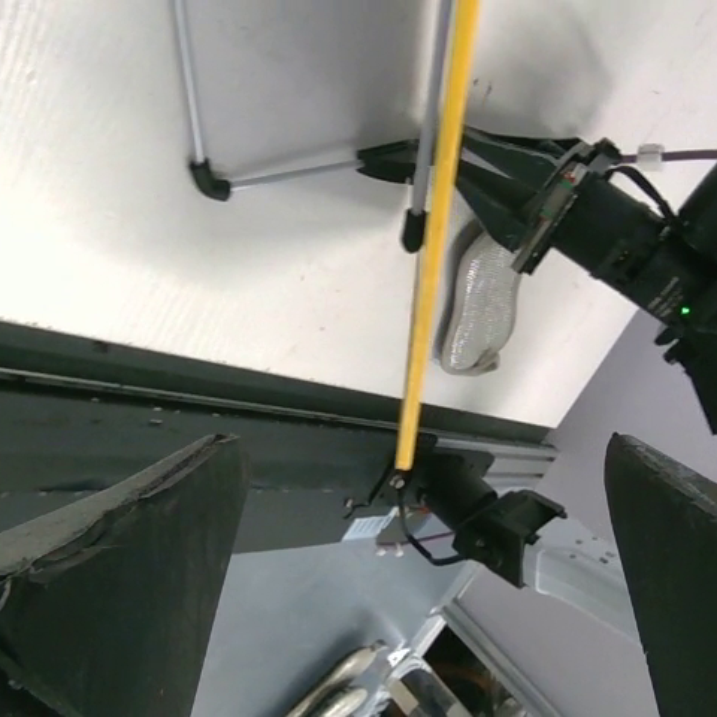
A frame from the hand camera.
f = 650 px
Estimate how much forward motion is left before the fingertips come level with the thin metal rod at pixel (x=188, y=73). 20.2 cm
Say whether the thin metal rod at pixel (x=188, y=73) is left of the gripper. Yes
